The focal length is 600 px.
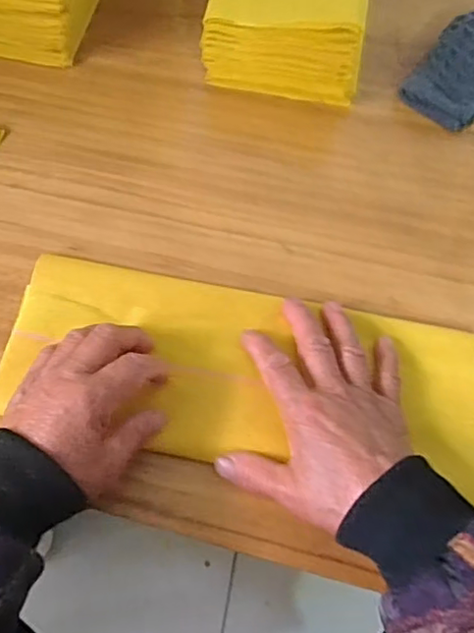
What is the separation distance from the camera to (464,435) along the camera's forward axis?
1.343 ft

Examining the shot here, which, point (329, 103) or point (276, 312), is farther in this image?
point (329, 103)

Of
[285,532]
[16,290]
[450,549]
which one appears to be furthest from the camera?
[16,290]

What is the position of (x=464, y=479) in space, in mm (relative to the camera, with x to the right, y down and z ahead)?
(140, 100, 401)

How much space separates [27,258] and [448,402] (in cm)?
31.4

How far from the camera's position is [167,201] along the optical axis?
47.6 centimetres

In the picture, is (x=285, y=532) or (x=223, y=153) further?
(x=223, y=153)

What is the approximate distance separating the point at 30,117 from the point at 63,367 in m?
0.25

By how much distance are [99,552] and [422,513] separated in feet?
1.98

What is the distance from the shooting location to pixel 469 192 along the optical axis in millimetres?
495

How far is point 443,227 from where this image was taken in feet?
1.57

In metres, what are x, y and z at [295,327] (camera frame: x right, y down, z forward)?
(0.039, 0.007, 0.417)

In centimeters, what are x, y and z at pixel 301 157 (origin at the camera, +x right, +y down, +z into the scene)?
(5.3, -13.2, 49.7)

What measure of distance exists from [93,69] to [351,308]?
12.12 inches

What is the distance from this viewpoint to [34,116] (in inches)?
19.36

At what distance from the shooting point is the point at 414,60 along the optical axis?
526 millimetres

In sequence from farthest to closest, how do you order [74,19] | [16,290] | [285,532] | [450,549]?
[74,19]
[16,290]
[285,532]
[450,549]

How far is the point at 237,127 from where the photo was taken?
1.666 ft

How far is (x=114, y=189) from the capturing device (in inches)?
18.70

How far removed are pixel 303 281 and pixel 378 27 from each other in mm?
269

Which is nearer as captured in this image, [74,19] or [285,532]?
[285,532]

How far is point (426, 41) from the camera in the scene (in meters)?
0.53

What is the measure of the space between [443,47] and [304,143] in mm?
139
